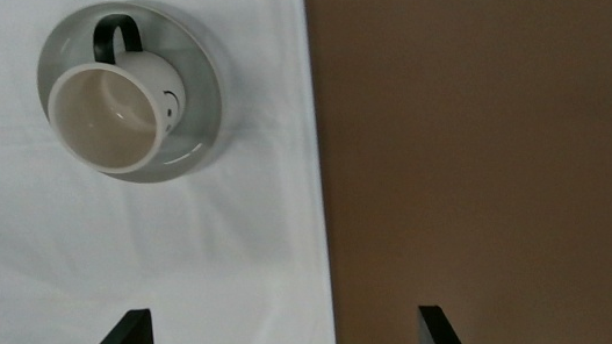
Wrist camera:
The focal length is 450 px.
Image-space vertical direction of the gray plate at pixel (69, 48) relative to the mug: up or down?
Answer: up
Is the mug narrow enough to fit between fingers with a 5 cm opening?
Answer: no
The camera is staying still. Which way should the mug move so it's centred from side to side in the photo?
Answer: right
